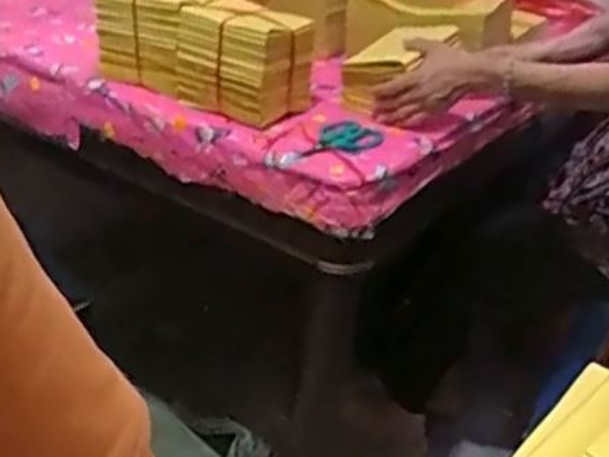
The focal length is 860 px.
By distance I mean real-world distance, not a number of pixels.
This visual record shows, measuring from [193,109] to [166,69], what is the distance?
0.336ft

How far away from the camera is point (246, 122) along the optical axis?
1.23 metres

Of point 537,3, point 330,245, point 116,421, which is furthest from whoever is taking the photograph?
point 537,3

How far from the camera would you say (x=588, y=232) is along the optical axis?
1.45m

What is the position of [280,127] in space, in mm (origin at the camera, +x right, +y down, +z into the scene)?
(-36, -146, 1243)

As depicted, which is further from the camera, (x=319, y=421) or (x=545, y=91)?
(x=319, y=421)

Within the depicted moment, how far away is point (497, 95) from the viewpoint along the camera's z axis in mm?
1280

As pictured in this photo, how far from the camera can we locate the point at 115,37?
1348 millimetres

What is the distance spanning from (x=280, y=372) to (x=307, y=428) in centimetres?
14.4

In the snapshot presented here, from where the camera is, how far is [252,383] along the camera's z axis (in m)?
2.03

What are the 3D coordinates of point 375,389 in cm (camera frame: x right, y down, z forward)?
(15.8, 36.0, 191.6)

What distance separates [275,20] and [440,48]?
0.24 metres

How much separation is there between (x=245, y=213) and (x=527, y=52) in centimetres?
47.5

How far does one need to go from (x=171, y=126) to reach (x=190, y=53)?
4.32 inches

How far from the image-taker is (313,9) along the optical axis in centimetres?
145.3

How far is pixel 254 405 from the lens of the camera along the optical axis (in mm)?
2022

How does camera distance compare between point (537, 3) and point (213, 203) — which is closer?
point (213, 203)

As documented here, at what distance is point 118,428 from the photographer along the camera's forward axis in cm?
29.3

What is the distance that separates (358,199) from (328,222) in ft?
0.18

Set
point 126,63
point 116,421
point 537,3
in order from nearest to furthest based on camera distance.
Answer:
point 116,421 < point 126,63 < point 537,3

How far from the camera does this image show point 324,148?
1.19 m

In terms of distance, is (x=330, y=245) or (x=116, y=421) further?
(x=330, y=245)

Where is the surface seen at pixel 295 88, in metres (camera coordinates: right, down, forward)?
(-0.013, -0.202, 1.241)
